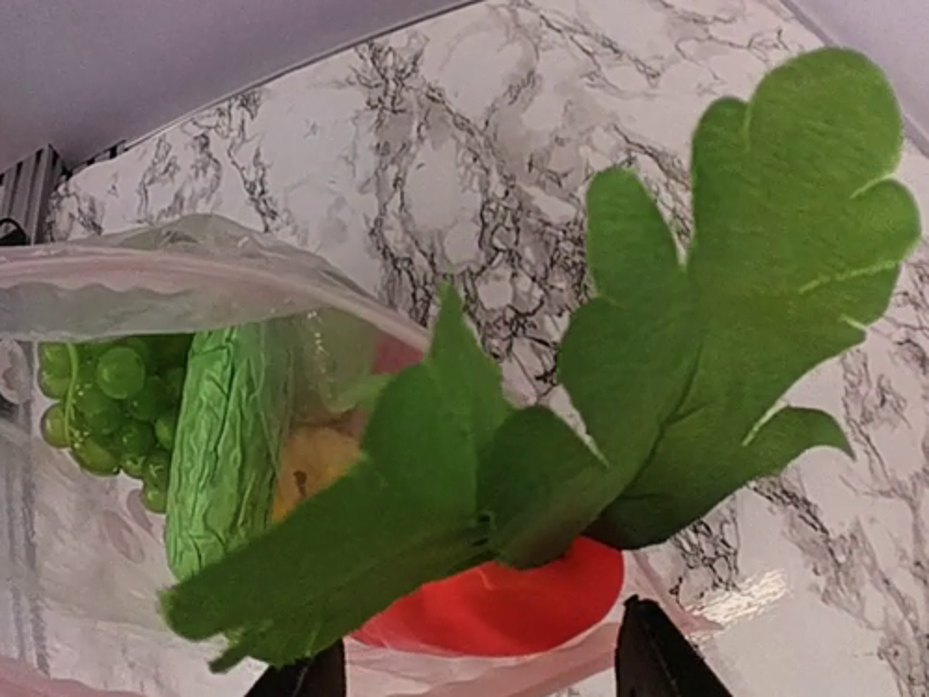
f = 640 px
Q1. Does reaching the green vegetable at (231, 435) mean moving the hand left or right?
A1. left

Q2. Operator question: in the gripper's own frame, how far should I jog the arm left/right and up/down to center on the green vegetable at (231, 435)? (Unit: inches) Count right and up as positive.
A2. (-3.2, -1.5)

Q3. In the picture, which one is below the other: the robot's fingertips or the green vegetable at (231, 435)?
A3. the robot's fingertips

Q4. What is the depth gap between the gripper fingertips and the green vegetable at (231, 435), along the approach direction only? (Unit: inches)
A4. 4.2

